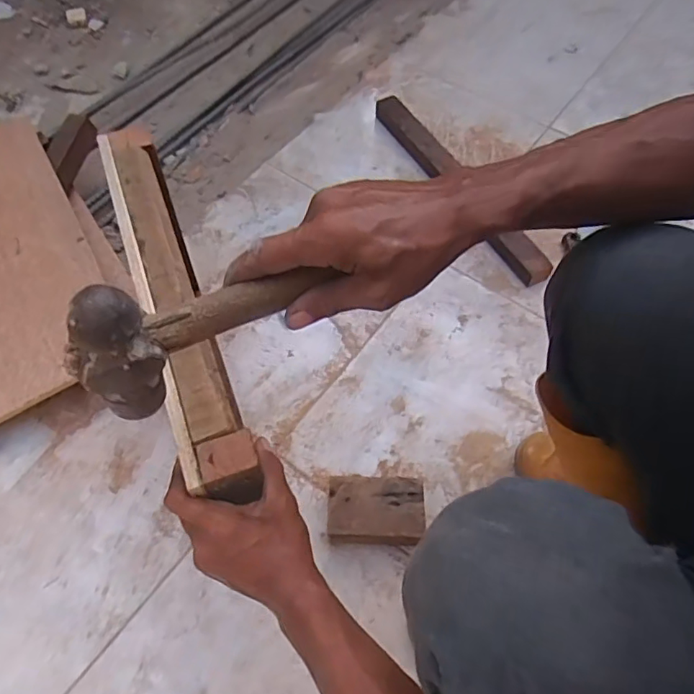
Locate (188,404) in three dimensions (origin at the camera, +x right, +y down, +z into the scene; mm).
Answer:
(-121, 44, 405)

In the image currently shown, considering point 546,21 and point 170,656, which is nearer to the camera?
point 170,656

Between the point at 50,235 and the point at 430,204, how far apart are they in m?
0.653

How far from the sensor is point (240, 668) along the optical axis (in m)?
0.570

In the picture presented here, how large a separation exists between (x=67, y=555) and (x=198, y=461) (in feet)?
1.217

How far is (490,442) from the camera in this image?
2.295 feet

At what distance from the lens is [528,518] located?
238 millimetres

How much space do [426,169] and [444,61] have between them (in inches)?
12.79

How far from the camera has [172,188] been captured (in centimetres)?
92.3

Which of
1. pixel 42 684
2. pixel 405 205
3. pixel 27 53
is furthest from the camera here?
pixel 27 53

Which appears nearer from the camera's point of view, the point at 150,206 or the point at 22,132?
the point at 150,206

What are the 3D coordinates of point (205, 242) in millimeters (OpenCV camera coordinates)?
(-234, -173, 878)

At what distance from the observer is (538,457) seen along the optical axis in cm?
64.2

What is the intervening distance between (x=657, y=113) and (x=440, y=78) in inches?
33.38

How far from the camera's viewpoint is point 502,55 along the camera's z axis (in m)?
1.117

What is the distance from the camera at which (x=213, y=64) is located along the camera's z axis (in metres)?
1.104

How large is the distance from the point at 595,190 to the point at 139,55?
1.114 meters

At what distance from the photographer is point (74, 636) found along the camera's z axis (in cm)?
59.4

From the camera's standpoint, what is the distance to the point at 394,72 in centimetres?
108.8

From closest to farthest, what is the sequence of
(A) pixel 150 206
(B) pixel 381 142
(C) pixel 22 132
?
1. (A) pixel 150 206
2. (C) pixel 22 132
3. (B) pixel 381 142

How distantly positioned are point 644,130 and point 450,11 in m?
1.084

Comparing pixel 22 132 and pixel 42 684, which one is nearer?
pixel 42 684

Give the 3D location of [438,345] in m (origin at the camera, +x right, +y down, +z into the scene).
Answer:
(0.132, -0.003, 0.771)
